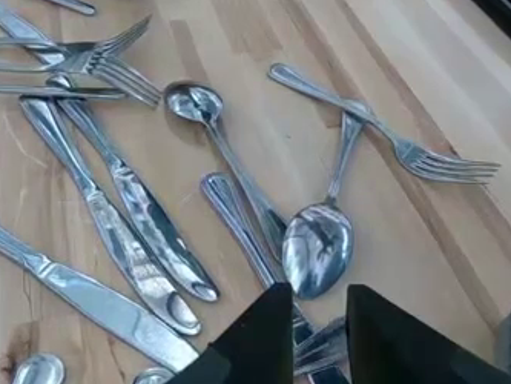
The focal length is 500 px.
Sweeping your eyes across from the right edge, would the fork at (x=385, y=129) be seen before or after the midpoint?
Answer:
before
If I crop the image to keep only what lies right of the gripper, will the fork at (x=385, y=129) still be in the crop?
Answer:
yes
